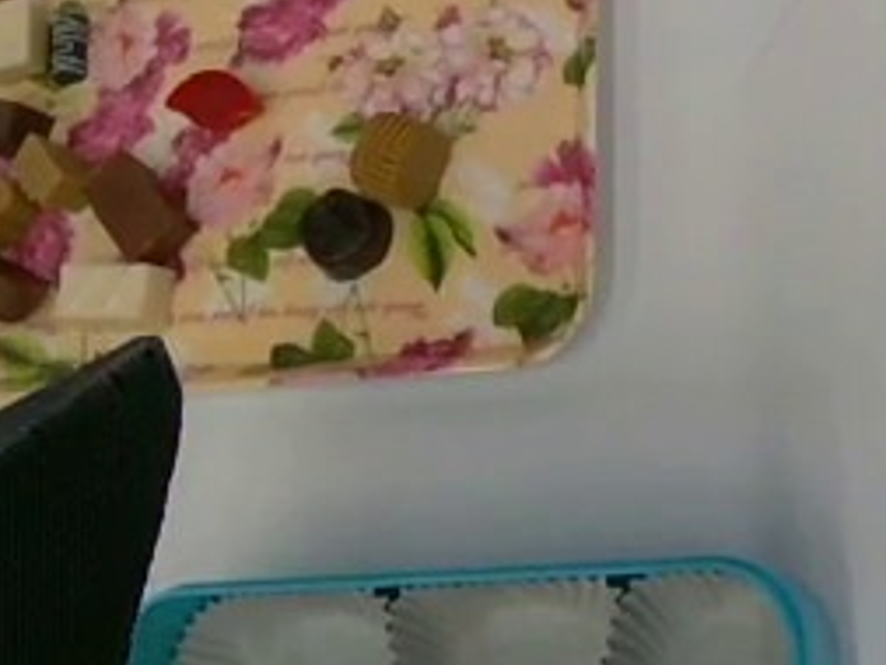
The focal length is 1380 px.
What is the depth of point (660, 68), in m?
0.424
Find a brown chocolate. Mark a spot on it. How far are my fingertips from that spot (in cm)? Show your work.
Where the fingertips would meet: pixel (585, 388), depth ≈ 14.9 cm
Brown chocolate: pixel (141, 222), depth ≈ 44.2 cm
Forward = object depth − fingertip depth = 44.2 − 14.9 = 29.3 cm
Right of the fingertips ≈ -14.9 cm
Down from the fingertips ≈ -1.8 cm
Total distance = √(forward² + right² + down²) = √(29.3² + (-14.9)² + (-1.8)²) = 32.9 cm
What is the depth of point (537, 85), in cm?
43.3
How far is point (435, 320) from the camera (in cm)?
41.8
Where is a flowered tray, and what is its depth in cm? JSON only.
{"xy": [446, 12], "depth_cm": 45.0}
